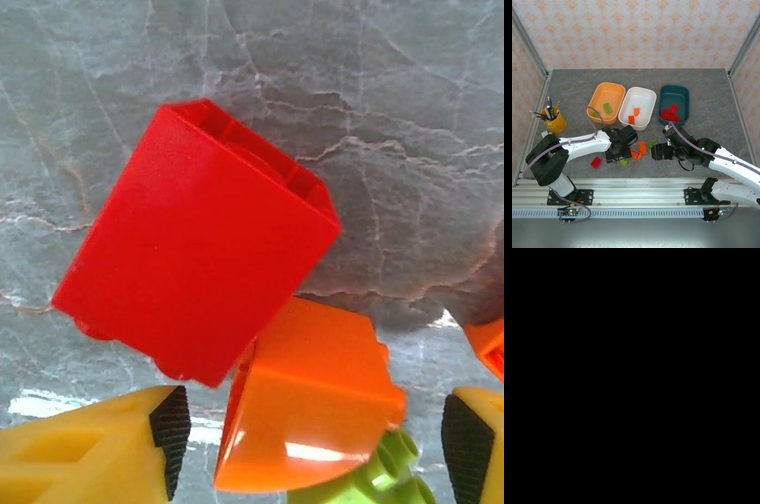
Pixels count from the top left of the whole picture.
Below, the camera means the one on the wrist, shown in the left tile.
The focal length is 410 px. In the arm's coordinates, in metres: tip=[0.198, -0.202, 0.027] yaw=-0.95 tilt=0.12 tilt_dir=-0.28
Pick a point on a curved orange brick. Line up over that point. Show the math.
Curved orange brick: at (310, 403)
Where the gripper would land: (315, 405)
Offset right in the image ≈ -0.002 m
Offset up in the image ≈ 0.013 m
Image right, in the arm's axes = (cos(yaw), sin(yaw)) = (cos(-0.95), sin(-0.95)) = (0.582, -0.813)
Image up, in the arm's axes = (-sin(yaw), cos(yaw)) = (0.813, 0.582)
Move = offset right × image right + offset up × image up = -0.002 × (0.582, -0.813) + 0.013 × (0.813, 0.582) = (0.009, 0.009) m
Target = tip + move = (0.198, -0.202) + (0.009, 0.009) = (0.207, -0.193) m
Distance to move = √(0.009² + 0.009²) = 0.013 m
Already lined up (within 0.02 m)? 0.013 < 0.02, so yes
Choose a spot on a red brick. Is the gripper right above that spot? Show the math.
Red brick: at (194, 236)
Where the gripper would land: (315, 405)
Offset right in the image ≈ -0.018 m
Offset up in the image ≈ 0.046 m
Image right, in the arm's axes = (cos(yaw), sin(yaw)) = (cos(-0.95), sin(-0.95)) = (0.582, -0.813)
Image up, in the arm's axes = (-sin(yaw), cos(yaw)) = (0.813, 0.582)
Move = offset right × image right + offset up × image up = -0.018 × (0.582, -0.813) + 0.046 × (0.813, 0.582) = (0.027, 0.041) m
Target = tip + move = (0.198, -0.202) + (0.027, 0.041) = (0.225, -0.161) m
Distance to move = √(0.027² + 0.041²) = 0.049 m
Lined up (within 0.02 m)? 0.049 ≥ 0.02, so no
